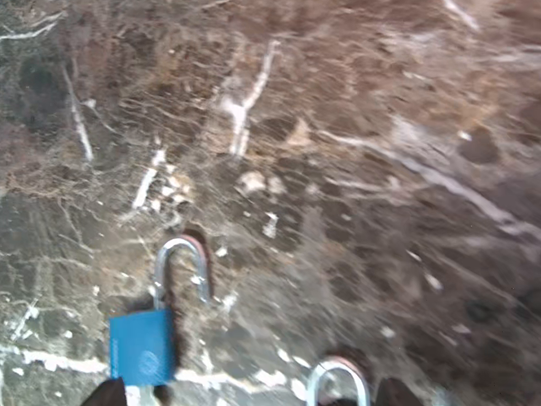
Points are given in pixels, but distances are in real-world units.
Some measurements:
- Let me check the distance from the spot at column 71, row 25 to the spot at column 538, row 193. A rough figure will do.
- 33 cm
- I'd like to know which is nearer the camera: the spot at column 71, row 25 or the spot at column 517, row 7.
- The spot at column 517, row 7
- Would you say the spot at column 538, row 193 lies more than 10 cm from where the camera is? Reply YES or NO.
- YES
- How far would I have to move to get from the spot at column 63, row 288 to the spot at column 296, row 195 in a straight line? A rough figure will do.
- 16 cm
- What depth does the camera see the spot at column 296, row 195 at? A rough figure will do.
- 20 cm
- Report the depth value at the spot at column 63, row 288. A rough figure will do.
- 24 cm
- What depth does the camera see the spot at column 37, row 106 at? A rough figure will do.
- 28 cm
